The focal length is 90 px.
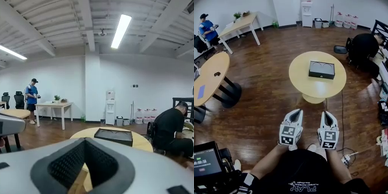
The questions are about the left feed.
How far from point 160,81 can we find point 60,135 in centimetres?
390.7

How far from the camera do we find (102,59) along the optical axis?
3.14m

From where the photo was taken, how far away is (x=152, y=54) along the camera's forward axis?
3.01m

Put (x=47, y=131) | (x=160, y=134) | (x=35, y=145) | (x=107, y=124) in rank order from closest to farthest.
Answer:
1. (x=160, y=134)
2. (x=35, y=145)
3. (x=47, y=131)
4. (x=107, y=124)

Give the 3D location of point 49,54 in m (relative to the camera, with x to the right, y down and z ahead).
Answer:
(-1.841, -1.751, 2.922)

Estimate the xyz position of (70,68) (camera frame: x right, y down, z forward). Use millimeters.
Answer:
(-1023, -1119, 3185)

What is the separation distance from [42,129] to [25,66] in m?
3.27

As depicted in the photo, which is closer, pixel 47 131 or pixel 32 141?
pixel 32 141

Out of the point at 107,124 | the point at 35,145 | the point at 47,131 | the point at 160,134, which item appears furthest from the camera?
the point at 107,124

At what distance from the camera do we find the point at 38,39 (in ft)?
5.71

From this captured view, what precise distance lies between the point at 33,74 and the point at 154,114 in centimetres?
531.5

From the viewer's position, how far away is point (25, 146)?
1.23 m

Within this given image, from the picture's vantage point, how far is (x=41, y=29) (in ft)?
5.82

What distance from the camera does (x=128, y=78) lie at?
123.15 inches

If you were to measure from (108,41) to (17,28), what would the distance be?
2861mm

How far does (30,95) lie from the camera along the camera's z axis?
2357mm

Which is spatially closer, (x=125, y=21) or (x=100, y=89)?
(x=125, y=21)

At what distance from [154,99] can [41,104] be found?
4.01 metres

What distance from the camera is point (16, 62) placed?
321.7 cm

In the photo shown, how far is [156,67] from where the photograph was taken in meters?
3.05

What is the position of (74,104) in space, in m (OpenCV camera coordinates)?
(-0.862, 0.277, 3.230)

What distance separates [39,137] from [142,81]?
3.77m

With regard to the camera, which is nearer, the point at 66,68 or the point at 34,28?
the point at 34,28
